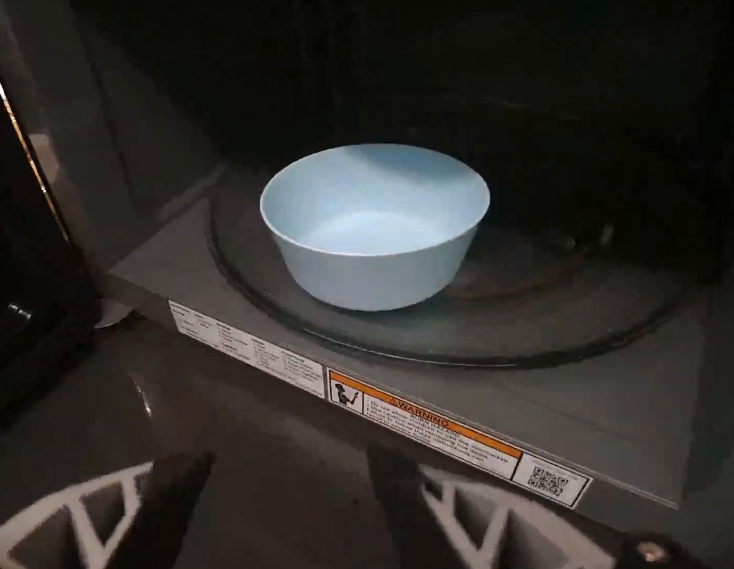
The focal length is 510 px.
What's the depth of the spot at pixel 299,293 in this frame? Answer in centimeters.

29.1 cm.

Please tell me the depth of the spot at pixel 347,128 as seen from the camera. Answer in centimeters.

45.6 cm.

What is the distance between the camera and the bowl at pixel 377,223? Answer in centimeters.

31.3 cm.

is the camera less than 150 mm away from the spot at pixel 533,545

Yes.

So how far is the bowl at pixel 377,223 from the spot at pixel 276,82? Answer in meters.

0.209 m.

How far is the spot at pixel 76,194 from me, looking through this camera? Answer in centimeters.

28.5 cm.

